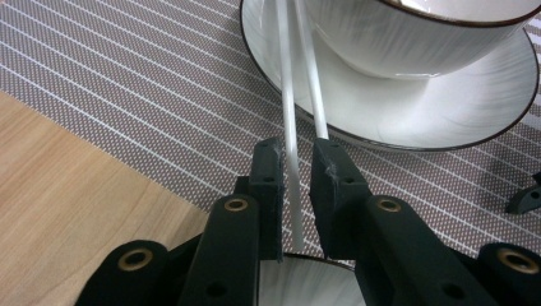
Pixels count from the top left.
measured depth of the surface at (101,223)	132 millimetres
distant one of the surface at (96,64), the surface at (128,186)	the surface at (96,64)
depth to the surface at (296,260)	88 millimetres
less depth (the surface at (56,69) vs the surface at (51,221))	the surface at (51,221)
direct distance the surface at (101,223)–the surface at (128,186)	21 millimetres
